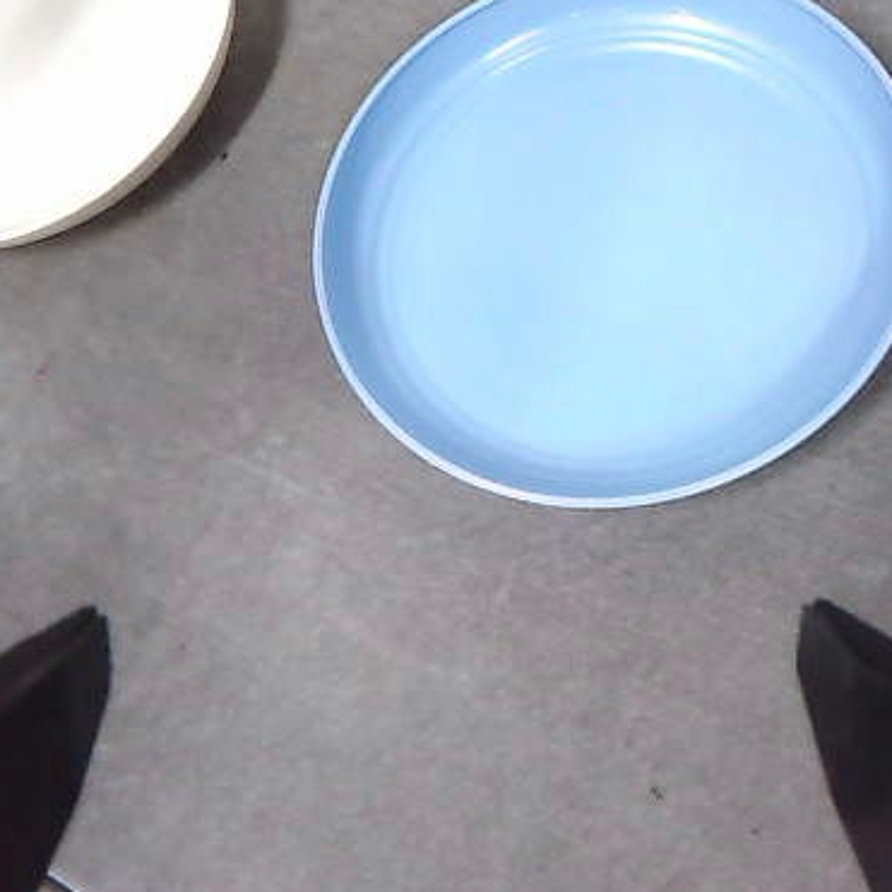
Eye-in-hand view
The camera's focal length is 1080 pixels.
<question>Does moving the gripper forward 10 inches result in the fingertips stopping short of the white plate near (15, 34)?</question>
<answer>Yes</answer>
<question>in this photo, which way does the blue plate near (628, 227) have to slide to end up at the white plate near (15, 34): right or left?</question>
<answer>left</answer>
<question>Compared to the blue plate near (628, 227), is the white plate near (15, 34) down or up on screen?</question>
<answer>up</answer>
